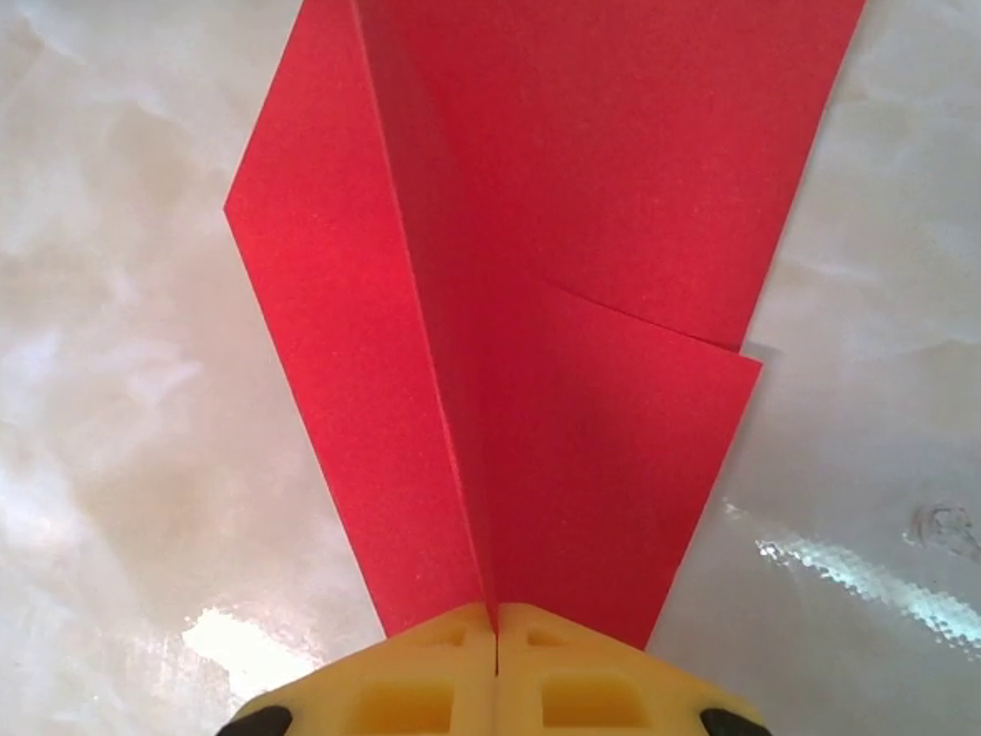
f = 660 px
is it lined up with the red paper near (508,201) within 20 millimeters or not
no
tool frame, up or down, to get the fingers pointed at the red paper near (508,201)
Go up.
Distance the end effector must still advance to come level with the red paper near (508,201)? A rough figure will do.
It's 0.04 meters.
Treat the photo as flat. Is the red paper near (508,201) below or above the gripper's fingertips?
The red paper near (508,201) appears above the gripper's fingertips in the photo.
